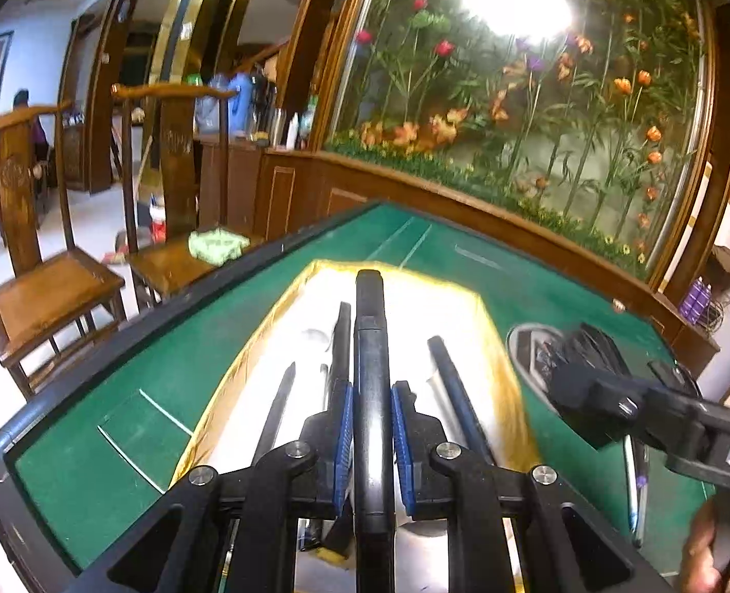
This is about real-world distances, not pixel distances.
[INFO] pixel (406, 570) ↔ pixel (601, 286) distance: 58.5 inches
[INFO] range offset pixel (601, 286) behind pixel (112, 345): 37.8 inches
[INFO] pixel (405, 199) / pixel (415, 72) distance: 23.9 inches
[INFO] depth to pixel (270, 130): 53.8 inches
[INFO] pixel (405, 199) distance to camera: 52.6 inches
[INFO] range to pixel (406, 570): 4.7 inches
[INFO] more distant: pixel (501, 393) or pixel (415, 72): Pixel (415, 72)
